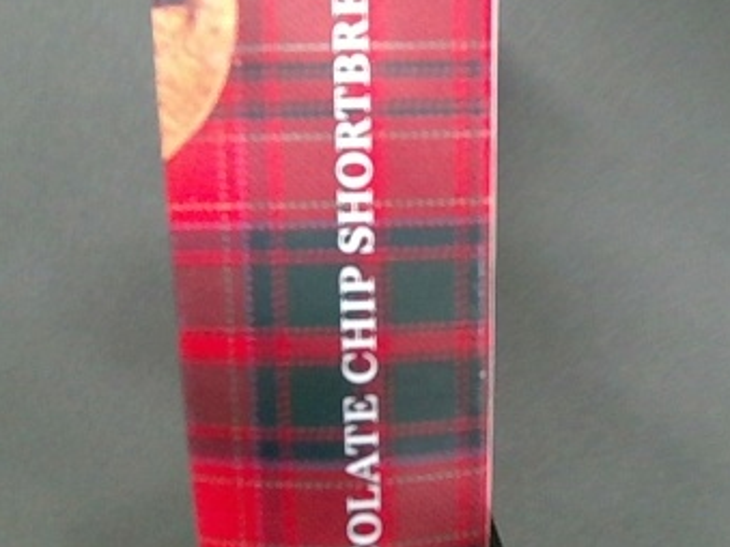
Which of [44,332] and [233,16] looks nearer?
[233,16]

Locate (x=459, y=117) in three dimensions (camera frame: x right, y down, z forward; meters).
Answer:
(0.011, -0.018, 0.096)

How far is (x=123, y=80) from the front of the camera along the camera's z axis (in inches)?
7.15

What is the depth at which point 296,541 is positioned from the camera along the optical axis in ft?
0.353

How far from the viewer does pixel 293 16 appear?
9.2 cm

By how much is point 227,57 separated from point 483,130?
3.0cm

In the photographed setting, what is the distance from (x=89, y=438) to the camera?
19.7 centimetres

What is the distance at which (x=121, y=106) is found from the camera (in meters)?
0.183

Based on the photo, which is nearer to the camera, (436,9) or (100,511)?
(436,9)

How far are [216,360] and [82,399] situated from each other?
0.106 meters

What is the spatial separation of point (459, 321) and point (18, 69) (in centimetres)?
12.6

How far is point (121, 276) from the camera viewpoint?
0.624ft

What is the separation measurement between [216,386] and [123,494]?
0.111m

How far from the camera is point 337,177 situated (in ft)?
0.318

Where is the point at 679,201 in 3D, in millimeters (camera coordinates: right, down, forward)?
(72, -17, 188)

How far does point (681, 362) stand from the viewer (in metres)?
0.195

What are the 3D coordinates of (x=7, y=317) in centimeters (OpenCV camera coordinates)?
(-8.0, 1.0, 19.2)

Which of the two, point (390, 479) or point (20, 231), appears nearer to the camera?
point (390, 479)

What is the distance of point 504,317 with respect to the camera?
7.62 inches
